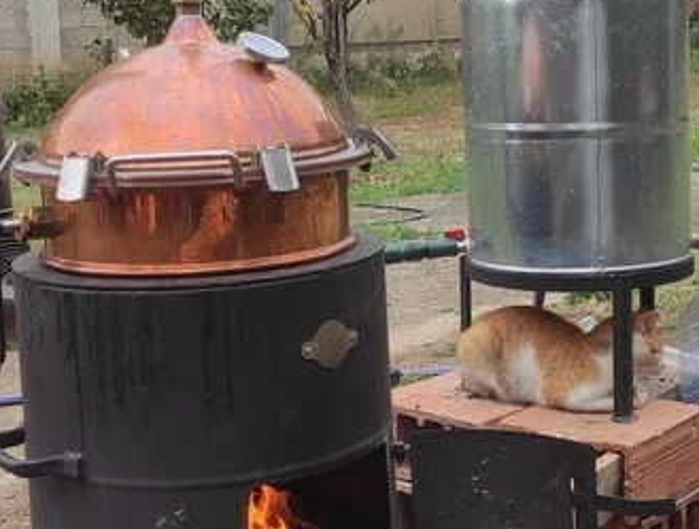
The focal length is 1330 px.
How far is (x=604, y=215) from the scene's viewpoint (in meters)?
3.15

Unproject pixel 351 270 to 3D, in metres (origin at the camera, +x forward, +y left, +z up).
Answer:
(2.48, 0.00, -0.01)

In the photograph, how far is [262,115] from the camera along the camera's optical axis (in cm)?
241

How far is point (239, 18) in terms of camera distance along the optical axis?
9.56m

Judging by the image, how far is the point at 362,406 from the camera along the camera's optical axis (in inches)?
100

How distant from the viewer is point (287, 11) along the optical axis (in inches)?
558

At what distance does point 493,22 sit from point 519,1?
3.7 inches

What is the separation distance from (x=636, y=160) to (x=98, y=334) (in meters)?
1.42

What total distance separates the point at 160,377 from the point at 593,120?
1.30 metres

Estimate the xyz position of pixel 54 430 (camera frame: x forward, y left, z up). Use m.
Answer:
(2.46, 0.53, -0.30)

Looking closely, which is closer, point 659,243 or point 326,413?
point 326,413

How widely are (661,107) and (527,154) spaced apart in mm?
344

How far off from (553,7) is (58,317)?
1382 mm

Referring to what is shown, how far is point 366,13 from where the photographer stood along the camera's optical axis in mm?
16750

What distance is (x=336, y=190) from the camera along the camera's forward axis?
2.55 meters

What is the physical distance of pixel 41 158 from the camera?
2.52 meters

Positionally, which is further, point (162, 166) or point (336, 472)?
point (336, 472)

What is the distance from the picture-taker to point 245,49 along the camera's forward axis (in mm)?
2517

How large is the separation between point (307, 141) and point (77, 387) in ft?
1.95

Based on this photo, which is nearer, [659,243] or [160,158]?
[160,158]

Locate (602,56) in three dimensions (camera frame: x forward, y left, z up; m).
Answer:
(3.08, -0.59, 0.49)
